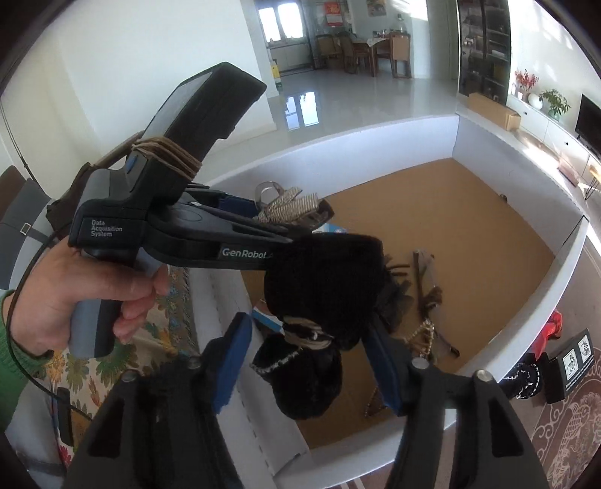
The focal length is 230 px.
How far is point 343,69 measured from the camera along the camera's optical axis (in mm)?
3344

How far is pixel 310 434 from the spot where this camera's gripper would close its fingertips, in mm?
132

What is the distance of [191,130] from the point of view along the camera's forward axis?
3.17 inches

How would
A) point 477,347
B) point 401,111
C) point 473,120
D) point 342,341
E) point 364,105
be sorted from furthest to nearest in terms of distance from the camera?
point 364,105
point 401,111
point 473,120
point 477,347
point 342,341

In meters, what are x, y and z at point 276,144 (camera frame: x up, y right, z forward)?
(0.906, -0.222, 1.679)

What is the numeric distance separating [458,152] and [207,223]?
46.1 centimetres

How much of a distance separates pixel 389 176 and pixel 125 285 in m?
0.381

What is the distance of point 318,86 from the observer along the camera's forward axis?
8.902 feet

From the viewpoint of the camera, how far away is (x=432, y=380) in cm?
6.5

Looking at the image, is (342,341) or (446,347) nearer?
(342,341)

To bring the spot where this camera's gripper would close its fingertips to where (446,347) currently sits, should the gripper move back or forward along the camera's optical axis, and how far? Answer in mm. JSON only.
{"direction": "forward", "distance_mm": 62}

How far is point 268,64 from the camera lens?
88.56 inches

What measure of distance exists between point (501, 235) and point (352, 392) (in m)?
0.300

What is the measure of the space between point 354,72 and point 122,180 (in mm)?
4570

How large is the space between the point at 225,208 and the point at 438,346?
0.813 feet

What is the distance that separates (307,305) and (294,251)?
0.026 m

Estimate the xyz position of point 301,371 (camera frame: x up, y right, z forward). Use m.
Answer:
(-0.057, -0.001, 0.108)

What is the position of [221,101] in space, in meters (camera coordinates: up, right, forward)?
(0.070, -0.037, 0.081)

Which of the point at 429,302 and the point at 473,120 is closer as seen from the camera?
the point at 429,302

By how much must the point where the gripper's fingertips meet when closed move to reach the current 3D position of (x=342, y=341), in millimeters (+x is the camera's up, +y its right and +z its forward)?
(-4, 17, -23)

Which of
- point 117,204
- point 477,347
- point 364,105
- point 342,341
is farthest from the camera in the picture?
point 364,105

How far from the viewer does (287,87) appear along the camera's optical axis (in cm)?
293.6

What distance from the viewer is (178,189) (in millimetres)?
91

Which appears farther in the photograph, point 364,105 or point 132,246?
point 364,105

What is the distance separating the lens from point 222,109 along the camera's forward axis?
8.3cm

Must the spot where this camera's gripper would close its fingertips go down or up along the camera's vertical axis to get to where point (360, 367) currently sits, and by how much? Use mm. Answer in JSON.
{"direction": "down", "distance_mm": 68}

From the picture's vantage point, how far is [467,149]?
314 millimetres
